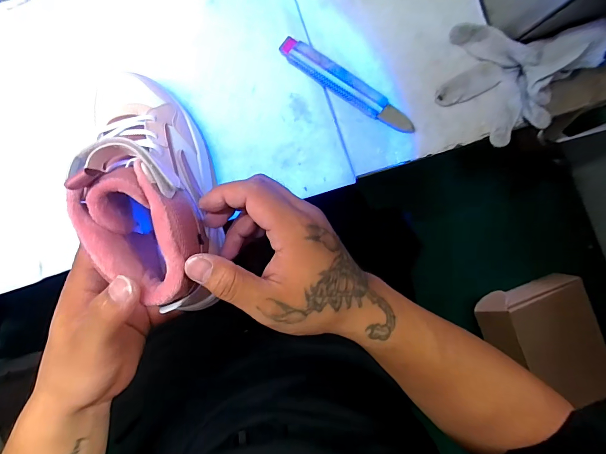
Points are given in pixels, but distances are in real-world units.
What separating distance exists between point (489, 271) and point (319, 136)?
1.040 m

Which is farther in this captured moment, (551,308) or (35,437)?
(551,308)

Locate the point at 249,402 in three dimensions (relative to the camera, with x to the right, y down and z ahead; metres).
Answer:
(-0.056, 0.179, 0.353)

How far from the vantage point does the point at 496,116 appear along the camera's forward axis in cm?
38.6

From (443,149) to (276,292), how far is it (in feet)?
0.885

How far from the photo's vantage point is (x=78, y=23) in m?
0.343

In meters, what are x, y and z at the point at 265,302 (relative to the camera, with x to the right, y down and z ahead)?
(-0.025, 0.049, 0.224)

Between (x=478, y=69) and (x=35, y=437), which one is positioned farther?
(x=478, y=69)

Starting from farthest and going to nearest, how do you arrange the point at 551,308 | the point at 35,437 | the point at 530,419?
the point at 551,308, the point at 530,419, the point at 35,437

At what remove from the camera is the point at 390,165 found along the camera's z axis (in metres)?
0.383

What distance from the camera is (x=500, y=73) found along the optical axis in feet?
1.270

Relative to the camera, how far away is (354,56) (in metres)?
0.378

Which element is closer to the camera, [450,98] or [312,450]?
[312,450]

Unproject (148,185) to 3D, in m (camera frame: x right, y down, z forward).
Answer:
(-0.100, -0.027, 0.211)

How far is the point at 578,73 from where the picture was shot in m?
0.404

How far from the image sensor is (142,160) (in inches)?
8.57

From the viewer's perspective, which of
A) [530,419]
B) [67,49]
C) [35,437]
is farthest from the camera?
[67,49]

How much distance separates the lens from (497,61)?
1.267 ft

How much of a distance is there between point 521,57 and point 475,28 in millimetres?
57

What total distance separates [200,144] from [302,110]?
11.7 cm

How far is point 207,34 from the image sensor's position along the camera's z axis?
361 mm

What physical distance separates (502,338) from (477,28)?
1012 millimetres

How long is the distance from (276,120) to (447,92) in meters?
0.190
